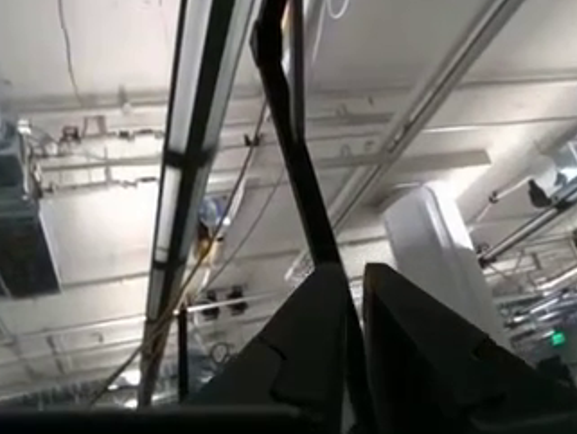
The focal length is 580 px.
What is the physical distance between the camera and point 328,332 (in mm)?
76

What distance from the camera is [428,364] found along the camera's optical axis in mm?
68

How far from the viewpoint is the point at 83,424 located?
3.5 cm

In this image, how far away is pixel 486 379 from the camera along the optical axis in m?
0.064

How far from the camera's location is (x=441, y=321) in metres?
0.079

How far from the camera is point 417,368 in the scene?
0.070m

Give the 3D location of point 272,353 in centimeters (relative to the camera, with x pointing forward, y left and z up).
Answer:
(7.0, 0.2, -1.6)

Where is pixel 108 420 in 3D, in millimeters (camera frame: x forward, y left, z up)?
(35, 11, -12)

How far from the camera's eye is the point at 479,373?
2.54 inches

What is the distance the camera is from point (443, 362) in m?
0.067

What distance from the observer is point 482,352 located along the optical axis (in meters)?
0.071

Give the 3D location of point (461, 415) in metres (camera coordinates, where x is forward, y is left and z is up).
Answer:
(0.058, -0.017, -0.020)
